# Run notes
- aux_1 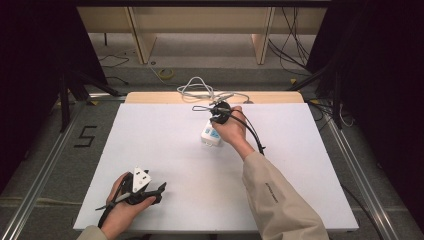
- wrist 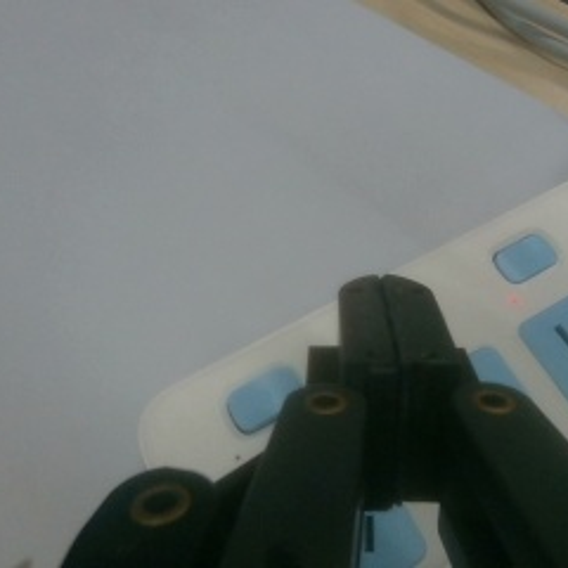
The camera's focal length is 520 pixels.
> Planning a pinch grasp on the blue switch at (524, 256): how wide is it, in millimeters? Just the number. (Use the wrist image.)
12
